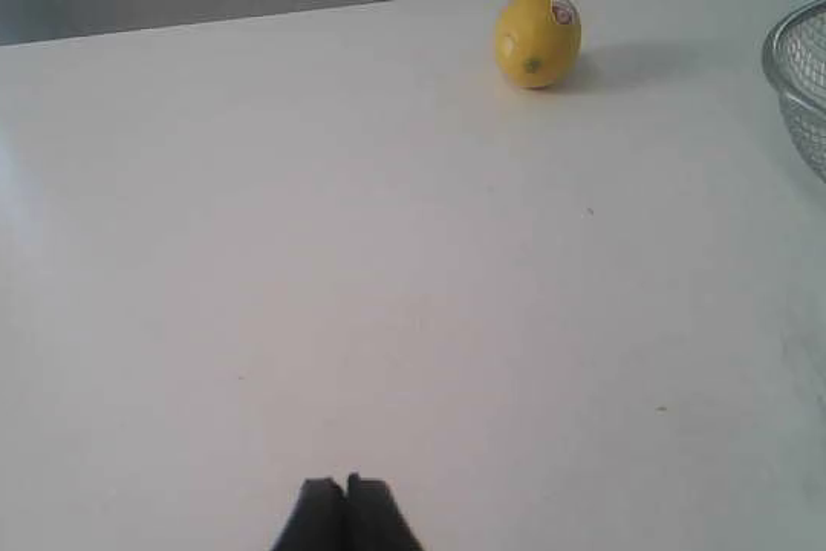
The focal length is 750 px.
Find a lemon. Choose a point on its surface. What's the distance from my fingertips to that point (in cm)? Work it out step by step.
Where the fingertips would meet: at (344, 533), depth ≈ 12.0 cm
Lemon: at (536, 42), depth ≈ 46.9 cm
Ahead = object depth - fingertip depth = 46.9 - 12.0 = 34.9 cm
Right of the fingertips ≈ 12.3 cm
Down from the fingertips ≈ -21.2 cm
Total distance = √(ahead² + right² + down²) = √(34.9² + 12.3² + (-21.2)²) = 42.6 cm
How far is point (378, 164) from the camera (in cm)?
46.7
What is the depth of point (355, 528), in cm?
9.8
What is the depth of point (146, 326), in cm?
36.7
